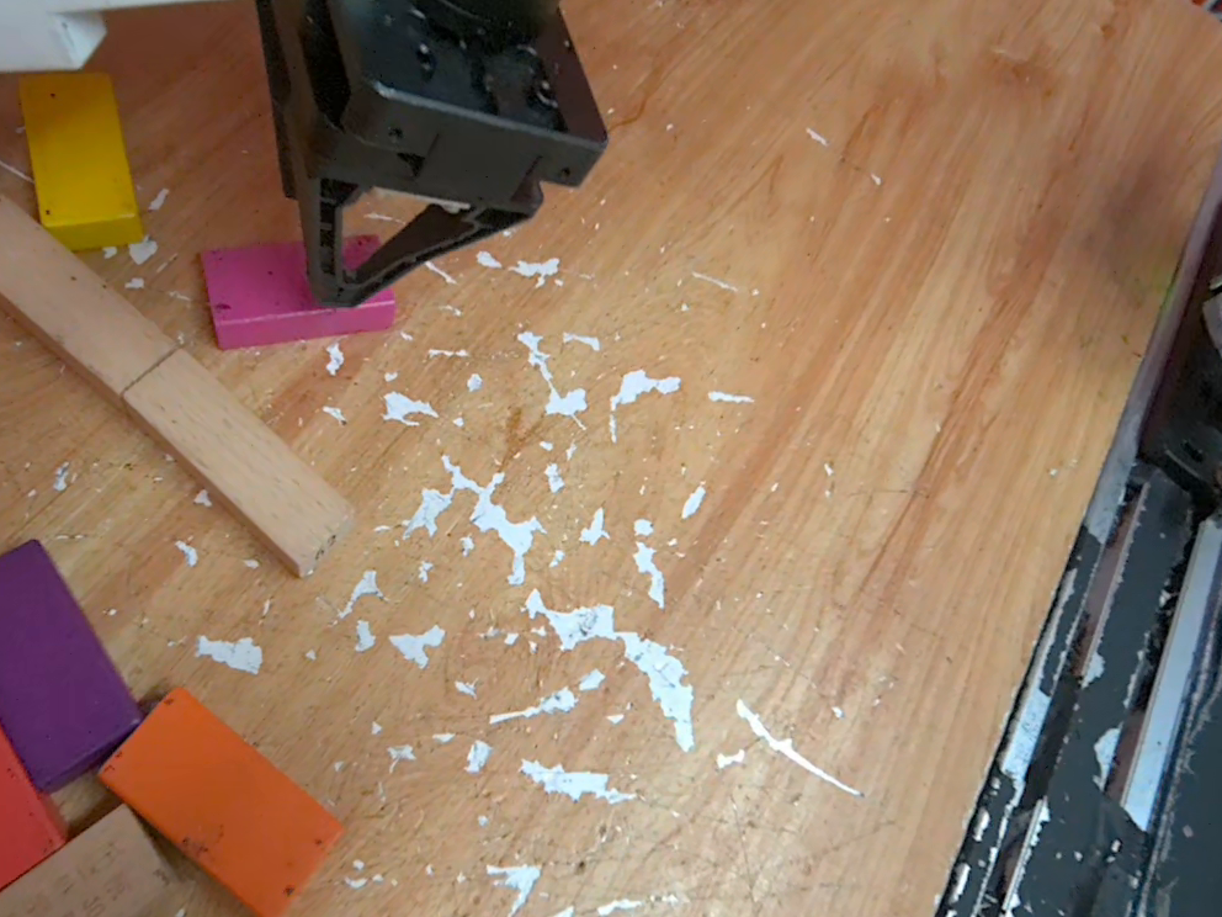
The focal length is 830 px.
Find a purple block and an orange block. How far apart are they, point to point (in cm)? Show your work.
Purple block: pixel (14, 615), depth: about 22.9 cm
Orange block: pixel (186, 775), depth: about 22.5 cm
Difference in the image plane: about 6.4 cm
Depth difference = 22.9 - 22.5 = 0.4 cm
Distance = sqrt(difference in the image plane^2 + depth difference^2) = sqrt(6.4^2 + 0.4^2) = 6.4 cm
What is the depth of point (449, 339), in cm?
30.7
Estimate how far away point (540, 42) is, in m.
0.208
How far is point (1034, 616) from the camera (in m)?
0.326
